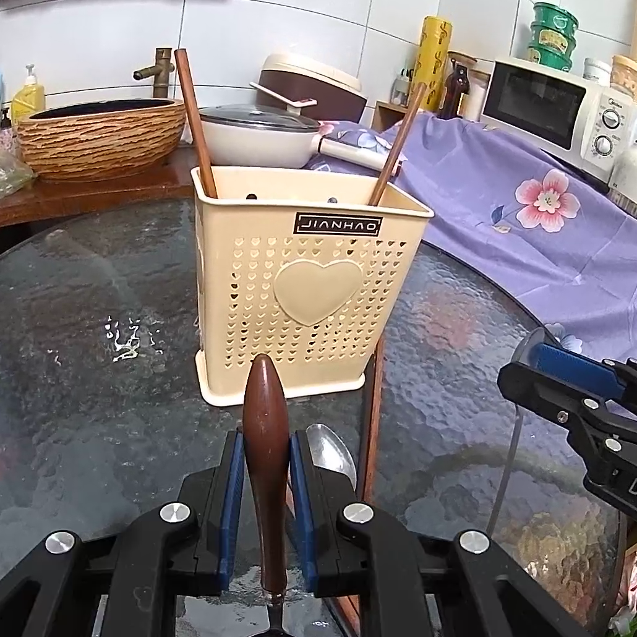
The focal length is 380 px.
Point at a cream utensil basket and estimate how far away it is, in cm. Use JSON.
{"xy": [306, 292], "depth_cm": 22.6}
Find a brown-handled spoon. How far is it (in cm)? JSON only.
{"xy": [266, 453], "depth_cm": 11.3}
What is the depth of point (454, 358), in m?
0.359
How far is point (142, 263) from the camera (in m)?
0.429
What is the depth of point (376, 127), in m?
1.164
